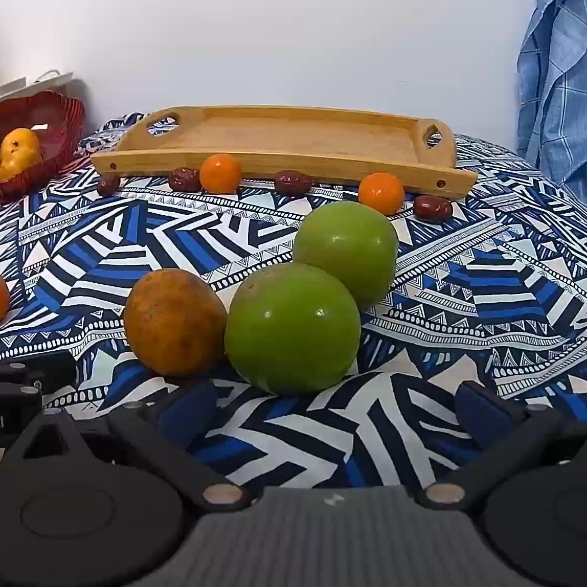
Operator: If pixel size alone were used to judge real size, would that method overestimate or underestimate the small orange at 381,192 relative to the green fruit at 293,323?
Robot: underestimate
Operator: If you crop this photo from the bottom edge upward, is the small orange at 381,192 the last of the two to be cut away, compared with the green fruit at 293,323?
Robot: yes
Operator: If the green fruit at 293,323 were perfectly sharp in this shot, would any blur on the small orange at 381,192 come from it being behind the focus or in front of the focus?
Robot: behind the focus
